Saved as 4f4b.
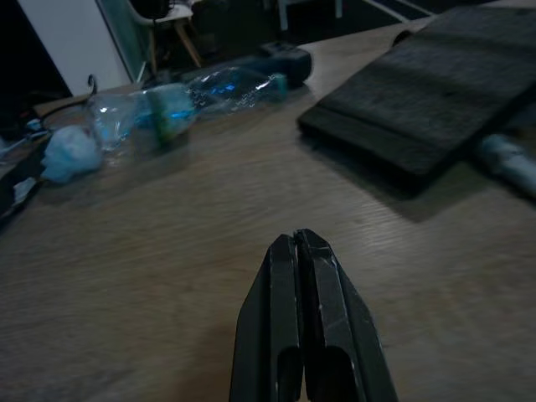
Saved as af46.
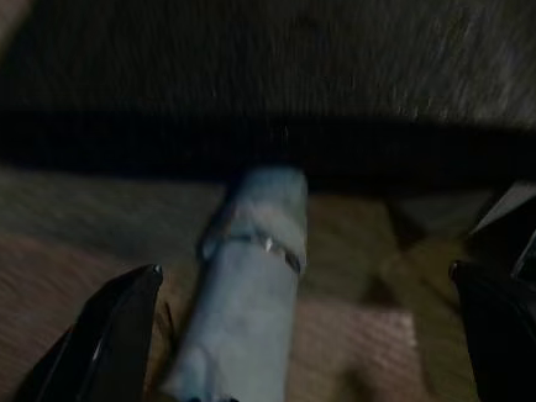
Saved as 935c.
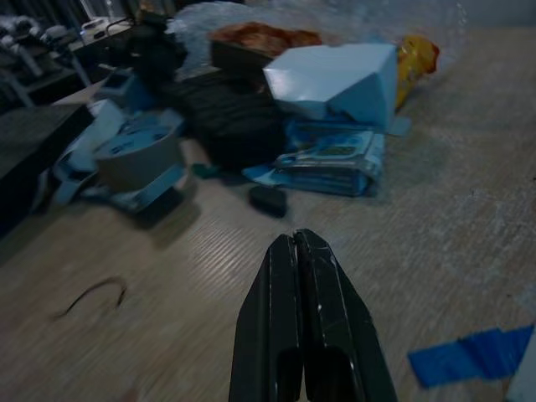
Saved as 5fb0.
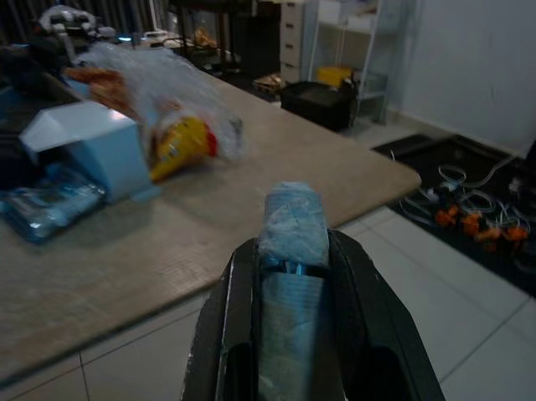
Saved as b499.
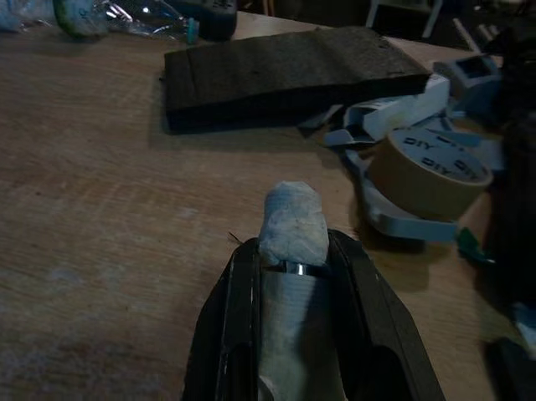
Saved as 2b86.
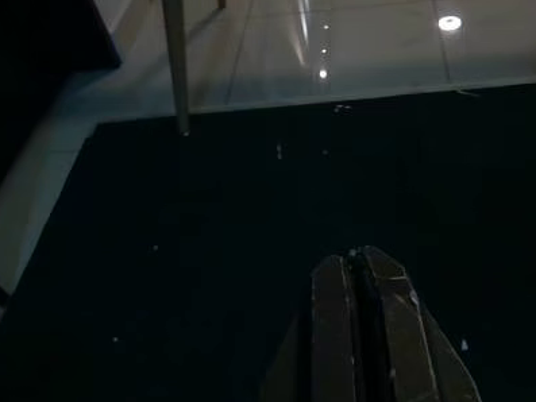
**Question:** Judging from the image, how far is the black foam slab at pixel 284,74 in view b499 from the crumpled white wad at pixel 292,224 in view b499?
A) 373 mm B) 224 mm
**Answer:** B) 224 mm

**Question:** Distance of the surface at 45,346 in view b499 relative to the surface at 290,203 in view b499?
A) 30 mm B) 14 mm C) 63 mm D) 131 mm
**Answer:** D) 131 mm

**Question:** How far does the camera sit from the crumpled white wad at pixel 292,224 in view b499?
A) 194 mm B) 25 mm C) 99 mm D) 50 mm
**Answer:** C) 99 mm

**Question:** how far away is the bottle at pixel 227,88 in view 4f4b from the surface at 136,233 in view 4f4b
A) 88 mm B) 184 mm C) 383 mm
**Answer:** B) 184 mm

